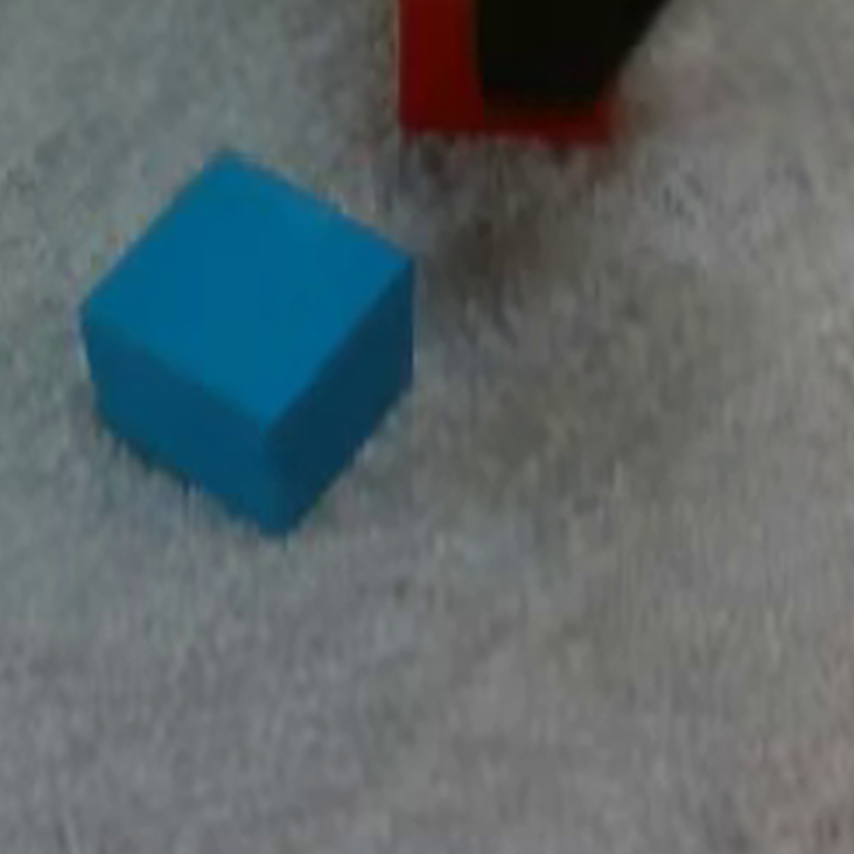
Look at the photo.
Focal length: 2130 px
the blue cube - width = 5.4 cm.
